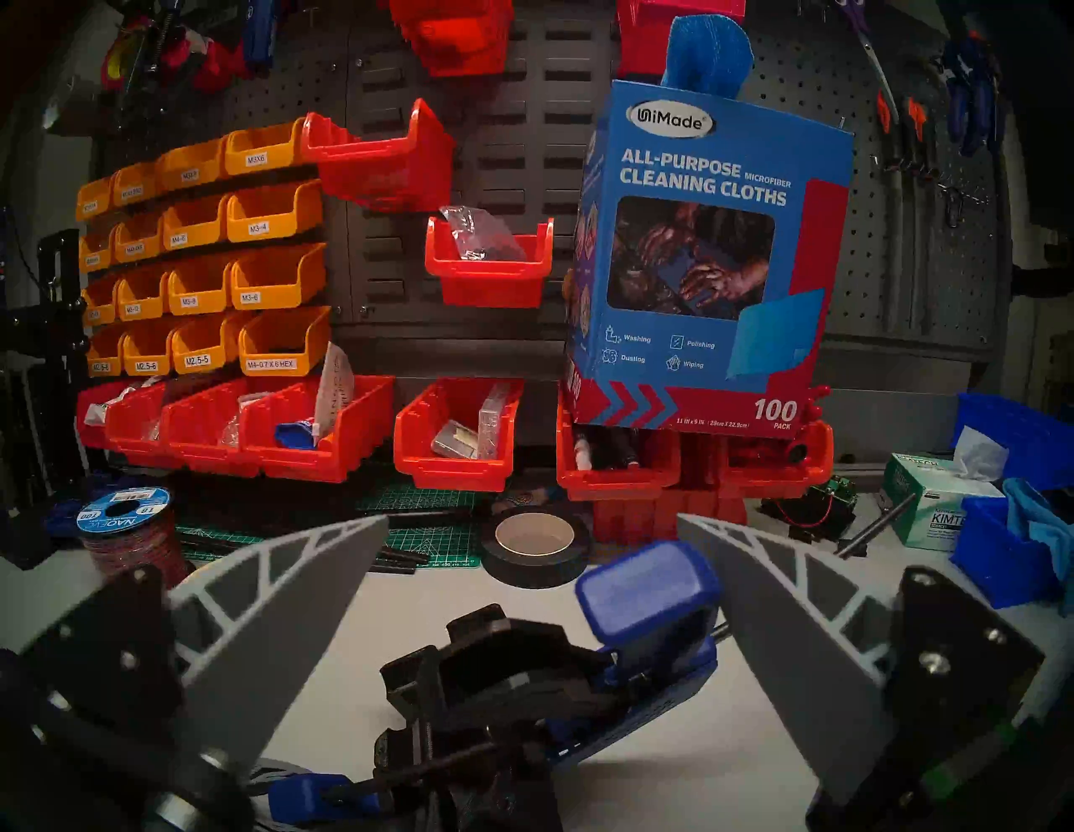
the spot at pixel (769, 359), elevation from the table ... 21.3 cm.
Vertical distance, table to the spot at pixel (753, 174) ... 33.9 cm.
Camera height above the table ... 25.5 cm.
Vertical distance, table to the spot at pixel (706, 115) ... 37.4 cm.
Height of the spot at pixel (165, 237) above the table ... 33.7 cm.
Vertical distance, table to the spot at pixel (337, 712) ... 0.0 cm.
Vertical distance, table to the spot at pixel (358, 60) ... 54.1 cm.
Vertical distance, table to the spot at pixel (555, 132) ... 43.7 cm.
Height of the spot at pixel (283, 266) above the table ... 29.1 cm.
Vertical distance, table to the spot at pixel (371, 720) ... 0.0 cm.
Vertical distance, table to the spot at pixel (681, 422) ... 16.2 cm.
